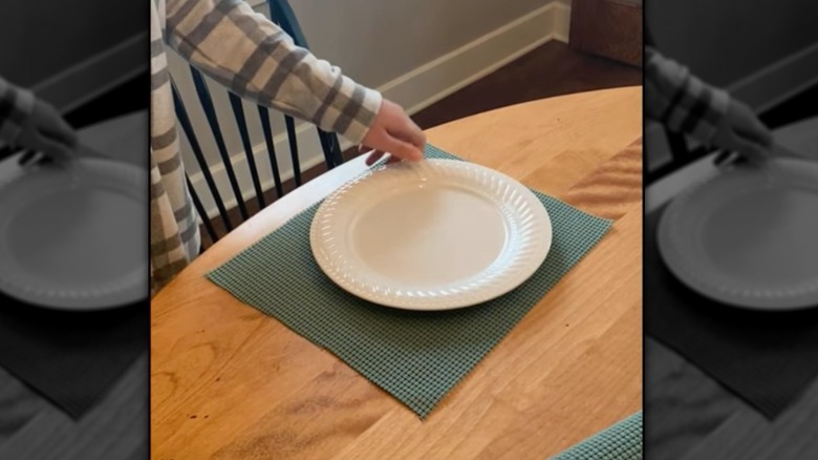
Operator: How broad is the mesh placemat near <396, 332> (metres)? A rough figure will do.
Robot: About 0.4 m.
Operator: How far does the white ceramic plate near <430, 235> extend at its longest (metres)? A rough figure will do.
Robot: Somewhere around 0.3 m.
